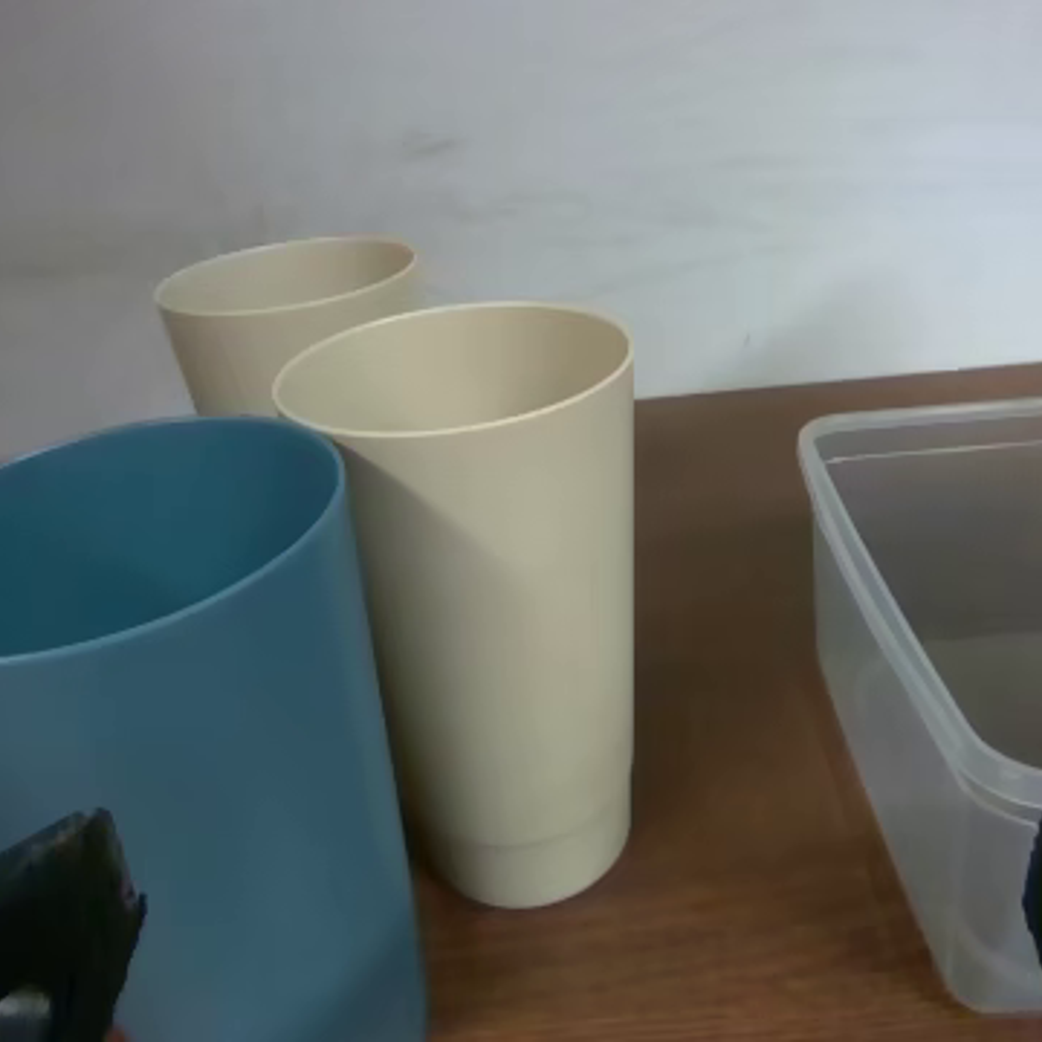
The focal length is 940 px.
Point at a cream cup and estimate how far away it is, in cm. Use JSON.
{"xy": [487, 580], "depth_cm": 22.8}
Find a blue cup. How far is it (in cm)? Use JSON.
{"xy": [125, 722], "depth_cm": 16.4}
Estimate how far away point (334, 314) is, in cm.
29.5
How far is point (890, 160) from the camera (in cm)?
58.6
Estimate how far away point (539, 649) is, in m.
0.244
